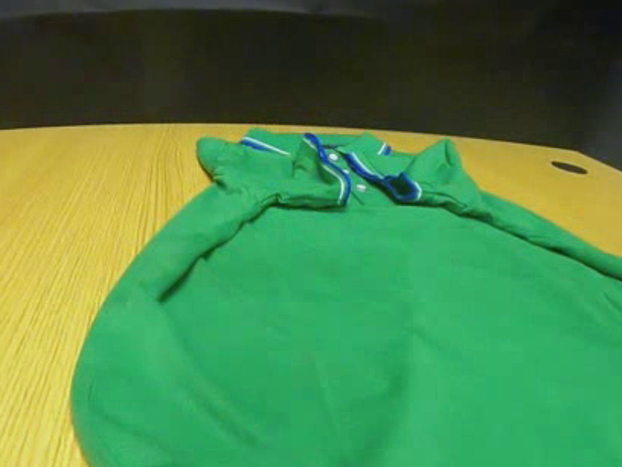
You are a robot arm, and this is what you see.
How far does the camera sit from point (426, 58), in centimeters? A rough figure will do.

Around 66 cm.

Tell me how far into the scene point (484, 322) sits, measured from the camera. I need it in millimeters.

That's 237 mm.

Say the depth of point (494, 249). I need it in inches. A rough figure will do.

Estimated at 12 in.

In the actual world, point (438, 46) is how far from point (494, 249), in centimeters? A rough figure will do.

48 cm

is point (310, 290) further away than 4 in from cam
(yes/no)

Yes

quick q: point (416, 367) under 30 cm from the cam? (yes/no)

Yes

